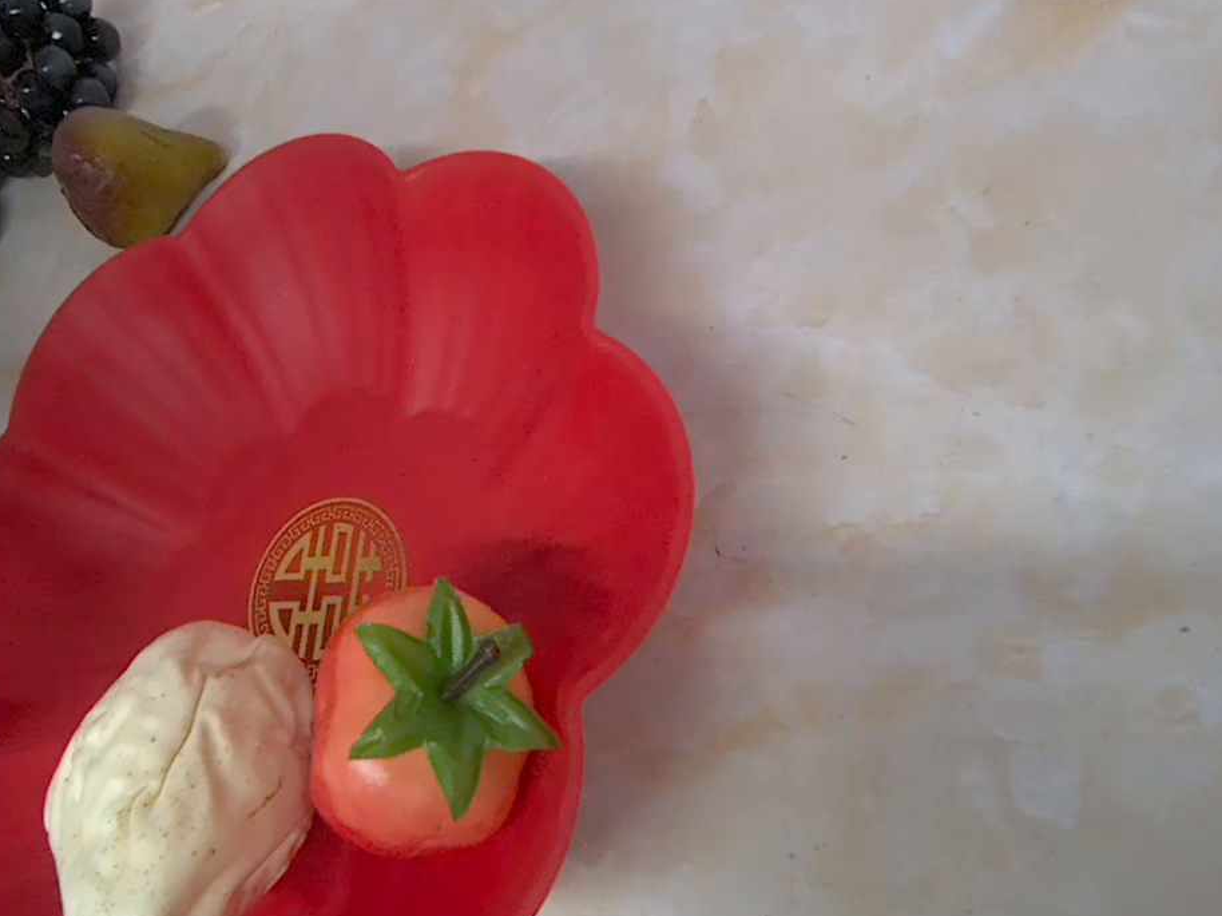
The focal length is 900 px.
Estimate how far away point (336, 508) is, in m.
0.303
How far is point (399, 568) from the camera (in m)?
0.284
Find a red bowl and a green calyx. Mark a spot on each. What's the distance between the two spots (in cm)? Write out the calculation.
Red bowl: pixel (330, 403), depth ≈ 31.9 cm
Green calyx: pixel (456, 709), depth ≈ 19.6 cm
Offset in the image plane ≈ 9.3 cm
Depth offset = 31.9 − 19.6 = 12.3 cm
Total distance = √(offset in the image plane² + depth offset²) = √(9.3² + 12.3²) = 15.4 cm
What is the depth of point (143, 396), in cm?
32.4
